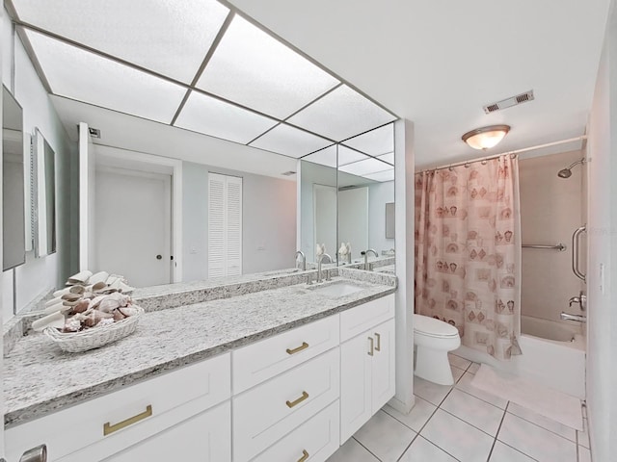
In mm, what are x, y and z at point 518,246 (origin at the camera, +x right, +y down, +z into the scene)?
(1857, 141, 2254)

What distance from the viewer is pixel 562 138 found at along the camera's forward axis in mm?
2102

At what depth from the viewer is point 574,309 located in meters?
2.42

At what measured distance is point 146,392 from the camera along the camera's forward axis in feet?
2.66

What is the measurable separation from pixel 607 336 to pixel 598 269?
1.36 feet

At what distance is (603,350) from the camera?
117 centimetres

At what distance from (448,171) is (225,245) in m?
2.41

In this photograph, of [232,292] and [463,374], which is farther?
[463,374]

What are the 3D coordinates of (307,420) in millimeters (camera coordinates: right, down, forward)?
(-7, 919, 1234)

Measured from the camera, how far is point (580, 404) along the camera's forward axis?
6.14 feet

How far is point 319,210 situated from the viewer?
225cm

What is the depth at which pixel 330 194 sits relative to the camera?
92.4 inches

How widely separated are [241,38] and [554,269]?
3353 millimetres

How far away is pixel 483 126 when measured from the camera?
192 centimetres

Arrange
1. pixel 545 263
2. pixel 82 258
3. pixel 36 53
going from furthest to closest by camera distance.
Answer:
pixel 545 263 > pixel 82 258 > pixel 36 53

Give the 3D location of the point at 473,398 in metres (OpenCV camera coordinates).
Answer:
(1.27, 1.29, 1.95)

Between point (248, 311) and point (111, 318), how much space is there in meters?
0.57

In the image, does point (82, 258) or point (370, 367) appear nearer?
point (82, 258)

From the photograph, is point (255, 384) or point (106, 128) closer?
point (255, 384)

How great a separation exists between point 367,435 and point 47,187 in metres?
2.23

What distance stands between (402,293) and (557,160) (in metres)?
2.24

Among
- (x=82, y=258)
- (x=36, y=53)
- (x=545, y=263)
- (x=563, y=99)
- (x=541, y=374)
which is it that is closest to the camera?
(x=36, y=53)

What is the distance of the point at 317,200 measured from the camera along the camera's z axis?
223cm
